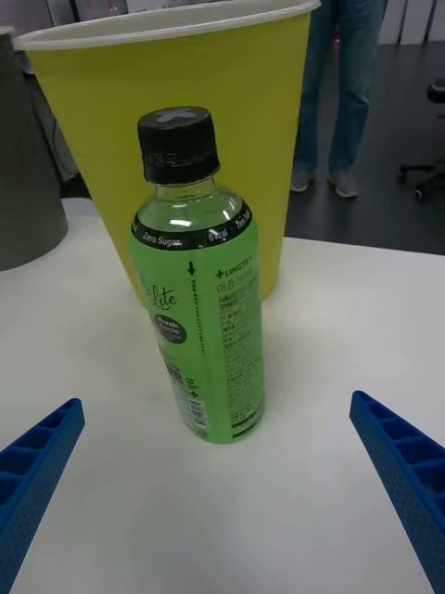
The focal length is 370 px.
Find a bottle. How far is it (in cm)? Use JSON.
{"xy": [198, 279], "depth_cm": 15.6}
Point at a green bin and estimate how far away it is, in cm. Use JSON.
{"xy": [246, 121], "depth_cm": 22.5}
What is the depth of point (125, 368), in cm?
31.4
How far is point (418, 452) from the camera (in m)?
0.11
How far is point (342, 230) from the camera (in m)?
1.68
